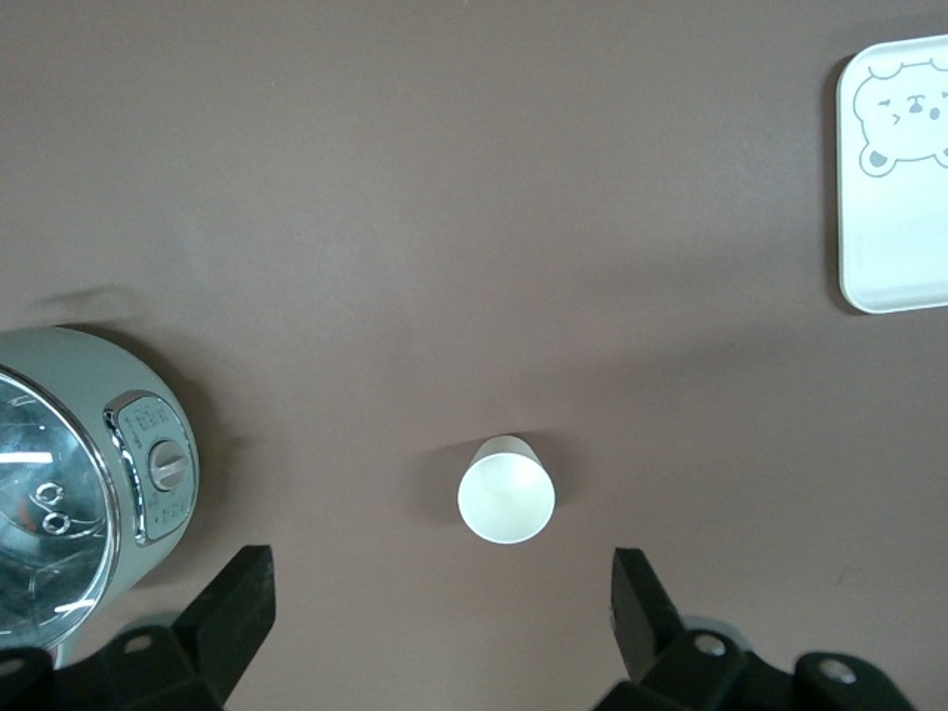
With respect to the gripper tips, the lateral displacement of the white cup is 26 millimetres to the right.
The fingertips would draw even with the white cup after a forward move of 298 millimetres.
